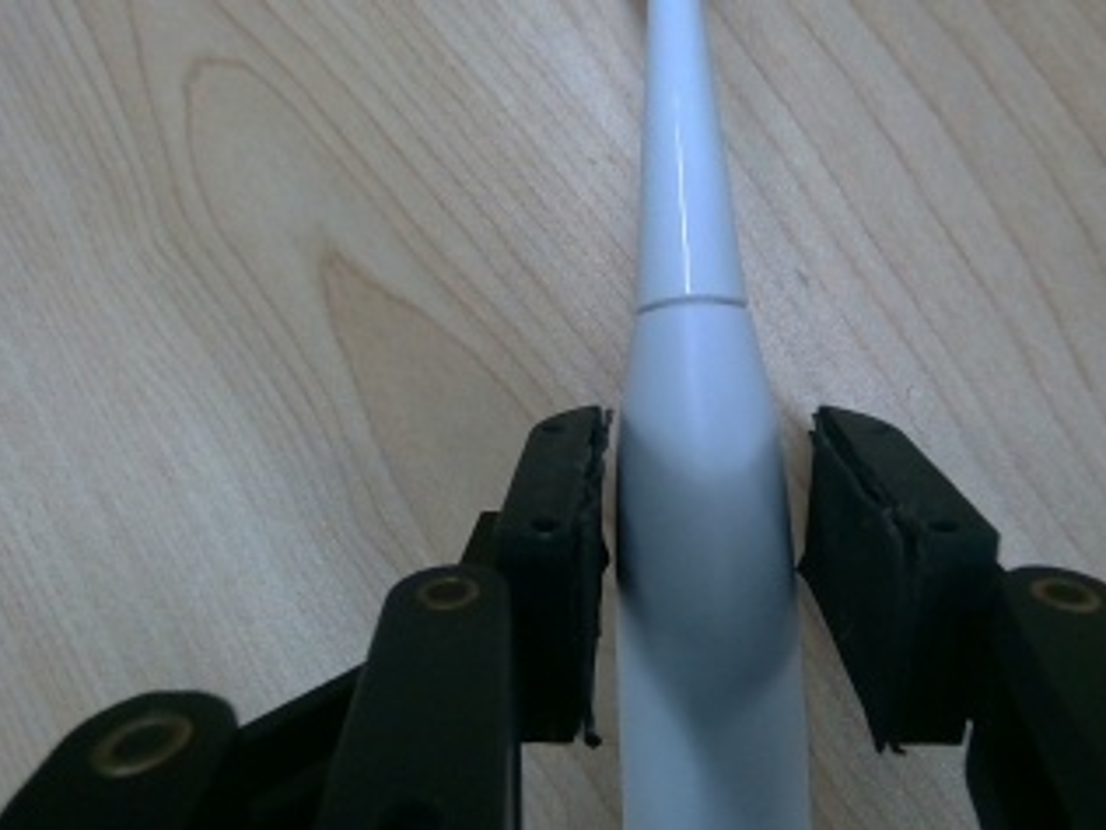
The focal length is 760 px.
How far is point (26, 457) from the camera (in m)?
0.126
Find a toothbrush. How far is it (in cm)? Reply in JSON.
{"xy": [708, 618], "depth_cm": 8.6}
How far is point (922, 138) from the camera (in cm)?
11.8
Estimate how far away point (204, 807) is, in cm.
5.1
